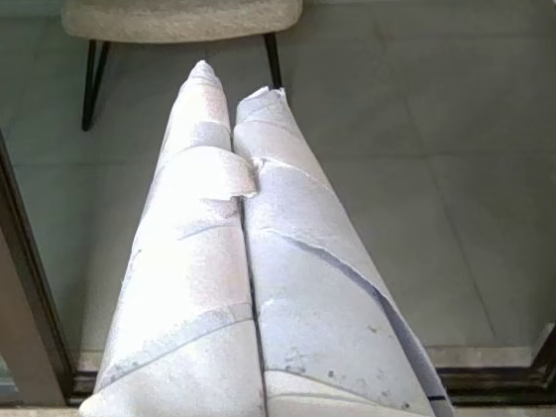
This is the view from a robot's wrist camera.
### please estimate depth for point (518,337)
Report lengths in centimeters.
145.8 centimeters.

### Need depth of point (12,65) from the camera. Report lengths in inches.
79.4 inches.

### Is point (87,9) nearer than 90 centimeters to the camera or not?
No.

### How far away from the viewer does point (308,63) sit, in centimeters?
204.9 centimeters.

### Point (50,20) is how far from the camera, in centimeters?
215.0 centimeters.

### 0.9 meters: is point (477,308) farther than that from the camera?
Yes.

